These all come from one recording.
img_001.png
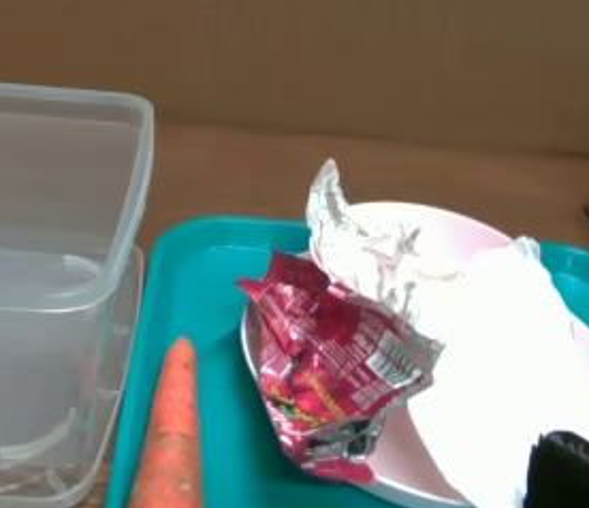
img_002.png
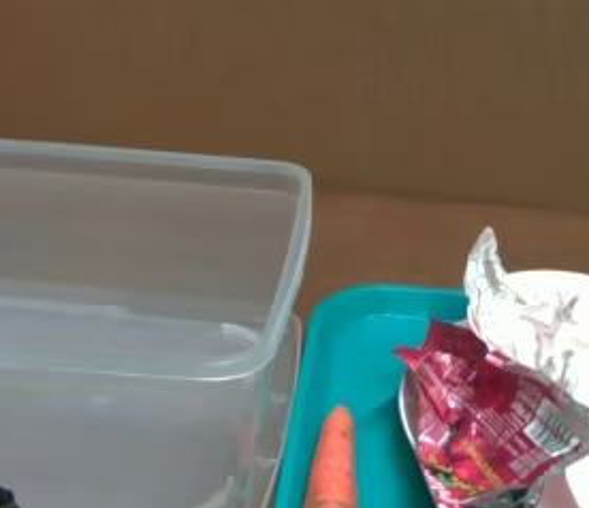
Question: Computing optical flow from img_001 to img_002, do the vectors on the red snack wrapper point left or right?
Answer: right

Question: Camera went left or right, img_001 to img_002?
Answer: left

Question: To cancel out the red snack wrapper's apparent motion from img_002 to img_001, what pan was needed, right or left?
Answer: left

